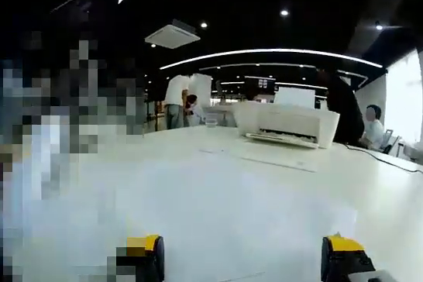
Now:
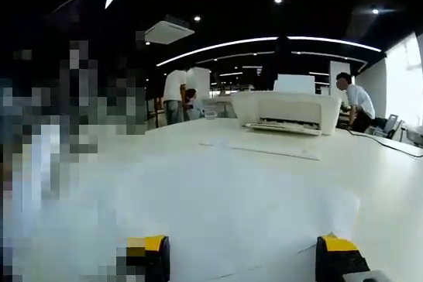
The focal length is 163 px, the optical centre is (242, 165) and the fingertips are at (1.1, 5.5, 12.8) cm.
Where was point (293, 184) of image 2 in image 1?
[287, 196]
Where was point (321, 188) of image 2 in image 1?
[315, 200]
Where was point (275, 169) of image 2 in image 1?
[271, 180]
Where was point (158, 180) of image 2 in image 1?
[155, 183]
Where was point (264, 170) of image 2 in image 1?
[260, 180]
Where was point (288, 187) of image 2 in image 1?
[283, 198]
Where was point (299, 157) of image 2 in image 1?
[296, 168]
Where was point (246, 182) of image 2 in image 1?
[242, 191]
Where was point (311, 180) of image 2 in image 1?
[305, 192]
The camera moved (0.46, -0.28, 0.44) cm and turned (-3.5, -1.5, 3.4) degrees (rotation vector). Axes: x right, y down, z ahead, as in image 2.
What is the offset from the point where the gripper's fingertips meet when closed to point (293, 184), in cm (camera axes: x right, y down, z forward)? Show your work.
Same point in image 1: (287, 196)
Lens distortion: small
Corrected for the turn = (287, 196) rotated by (3.5, 1.5, -3.4) degrees = (293, 183)
Parallax in y = 183 − 184 = -1 px, too small to triangulate
Depth by eye ≈ 21.5 cm
Right of the camera ≈ 6.9 cm
Down from the camera ≈ 2.7 cm
Offset = (right, down, depth) − fingertips = (6.9, 2.7, 21.5) − (1.1, 5.5, 12.8) = (5.8, -2.8, 8.7) cm
If I closed now, would that point be between the fingertips? no
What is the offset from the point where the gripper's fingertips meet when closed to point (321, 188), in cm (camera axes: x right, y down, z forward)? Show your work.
Same point in image 1: (315, 200)
Lens distortion: small
Corrected for the turn = (315, 200) rotated by (3.5, 1.5, -3.4) degrees = (321, 186)
Parallax in y = 186 − 188 = -2 px, too small to triangulate
Depth by eye ≈ 20.2 cm
Right of the camera ≈ 10.7 cm
Down from the camera ≈ 3.2 cm
Offset = (right, down, depth) − fingertips = (10.7, 3.2, 20.2) − (1.1, 5.5, 12.8) = (9.6, -2.3, 7.4) cm
If I closed now, would that point be between the fingertips? no
